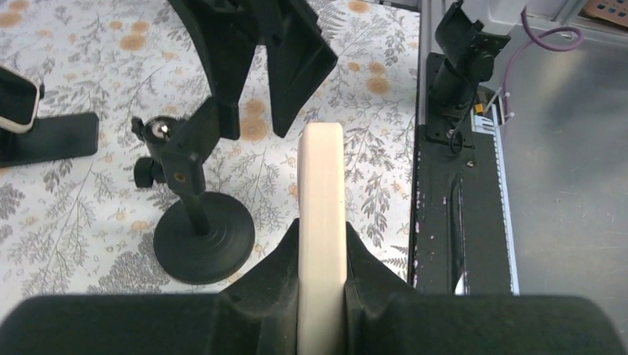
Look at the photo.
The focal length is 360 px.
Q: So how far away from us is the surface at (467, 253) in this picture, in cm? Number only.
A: 43.9
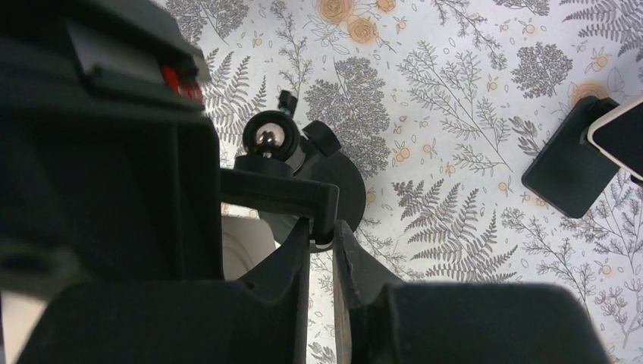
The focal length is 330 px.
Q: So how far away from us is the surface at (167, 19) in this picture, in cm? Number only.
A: 8.2
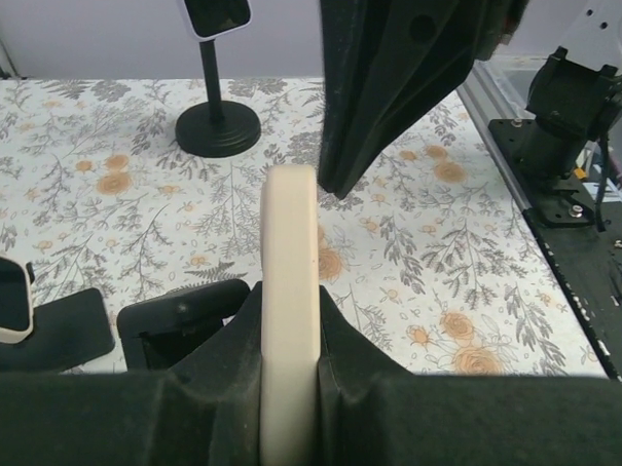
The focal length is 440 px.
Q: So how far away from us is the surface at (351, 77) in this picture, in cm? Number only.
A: 15.6
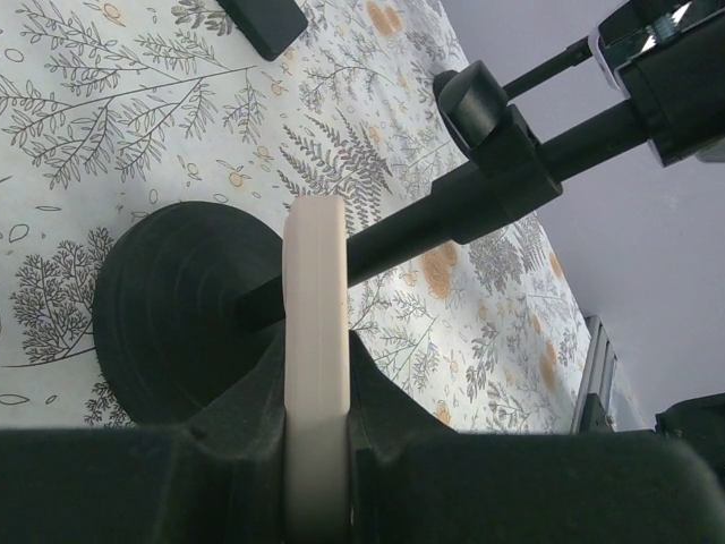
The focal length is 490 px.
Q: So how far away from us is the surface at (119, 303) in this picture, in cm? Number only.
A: 17.2
